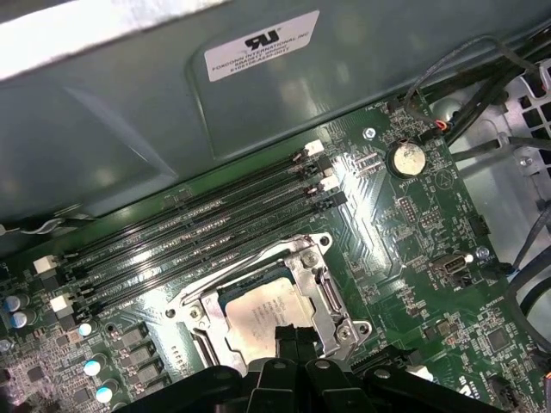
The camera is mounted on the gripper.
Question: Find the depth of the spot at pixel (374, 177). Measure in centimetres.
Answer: 20.6 centimetres.

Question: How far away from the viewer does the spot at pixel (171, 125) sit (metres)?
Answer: 0.112 metres.

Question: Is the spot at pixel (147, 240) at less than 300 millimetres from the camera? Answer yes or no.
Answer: Yes.

